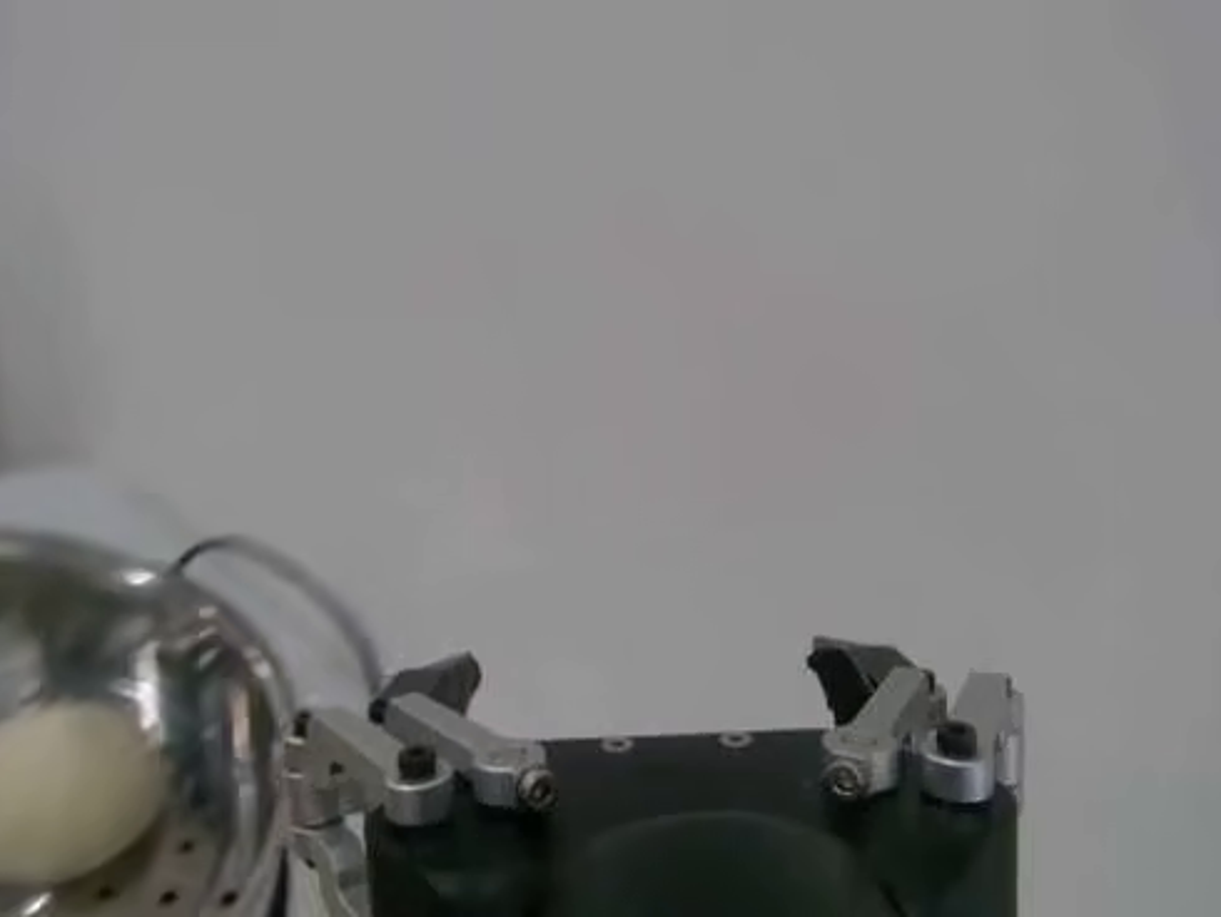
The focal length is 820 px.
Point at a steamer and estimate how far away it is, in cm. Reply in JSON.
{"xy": [213, 711], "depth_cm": 34.2}
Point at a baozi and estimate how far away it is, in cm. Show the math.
Pixel: (53, 786)
Opposite edges: (0, 721), (99, 868)
Apparent span = √((99 - 0)² + (868 - 721)²) = 177 px
Actual span ≈ 7.0 cm
Distance from the camera = focal length · actual span / apparent span = 820 · 7.0 / 177 = 32.4 cm
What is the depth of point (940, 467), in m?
0.37
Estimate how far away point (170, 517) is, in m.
0.79
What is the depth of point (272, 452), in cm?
68.8
